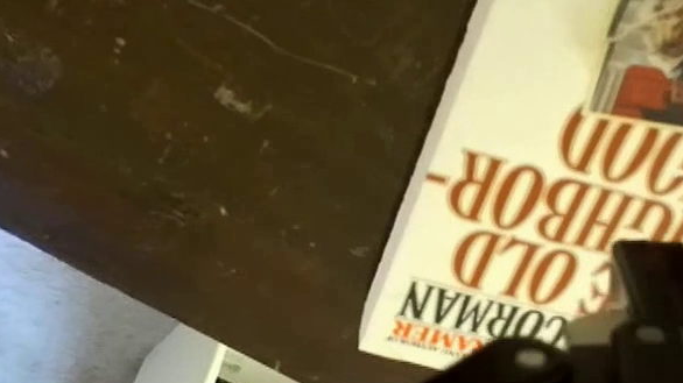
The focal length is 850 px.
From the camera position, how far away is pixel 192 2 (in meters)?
0.226

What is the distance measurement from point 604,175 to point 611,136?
1.3 cm

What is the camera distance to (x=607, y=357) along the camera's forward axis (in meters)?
0.124

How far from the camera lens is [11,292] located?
1.539m

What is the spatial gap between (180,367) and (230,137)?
1190 millimetres

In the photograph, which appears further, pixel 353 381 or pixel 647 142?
pixel 353 381

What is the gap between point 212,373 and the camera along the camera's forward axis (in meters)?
1.253

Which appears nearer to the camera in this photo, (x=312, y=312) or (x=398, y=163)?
(x=398, y=163)

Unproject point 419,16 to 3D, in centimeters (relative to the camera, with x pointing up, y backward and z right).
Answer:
(4.4, -21.7, 2.0)

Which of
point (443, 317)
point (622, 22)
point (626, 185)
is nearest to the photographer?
point (622, 22)

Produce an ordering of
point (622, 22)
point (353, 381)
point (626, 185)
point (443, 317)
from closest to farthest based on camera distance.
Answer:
point (622, 22) < point (626, 185) < point (443, 317) < point (353, 381)

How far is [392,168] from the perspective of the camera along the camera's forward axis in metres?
0.250

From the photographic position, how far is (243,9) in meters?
0.225

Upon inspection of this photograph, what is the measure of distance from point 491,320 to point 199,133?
0.102 meters

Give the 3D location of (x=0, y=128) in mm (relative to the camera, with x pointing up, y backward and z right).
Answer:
(18, -261, -93)

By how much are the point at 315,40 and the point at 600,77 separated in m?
0.074

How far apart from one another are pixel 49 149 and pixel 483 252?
0.127 meters

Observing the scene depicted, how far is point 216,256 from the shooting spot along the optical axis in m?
0.282

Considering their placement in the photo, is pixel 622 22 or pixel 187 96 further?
pixel 187 96

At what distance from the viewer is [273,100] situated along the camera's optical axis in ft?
0.790

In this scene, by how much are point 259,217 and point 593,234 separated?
0.332 feet

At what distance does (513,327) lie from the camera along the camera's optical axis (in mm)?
261

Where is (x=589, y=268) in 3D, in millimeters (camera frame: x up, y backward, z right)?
(-23, -241, 72)
